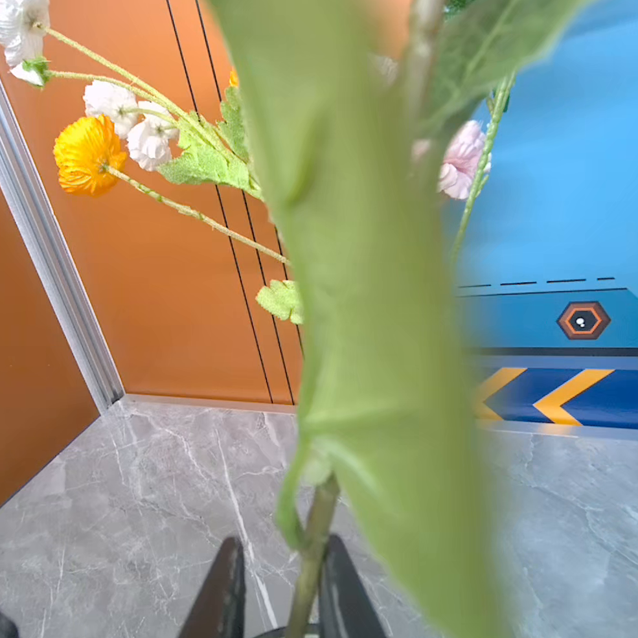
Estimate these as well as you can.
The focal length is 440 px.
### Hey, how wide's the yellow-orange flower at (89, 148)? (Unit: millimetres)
54 millimetres

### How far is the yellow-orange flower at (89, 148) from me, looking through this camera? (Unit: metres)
0.340 metres

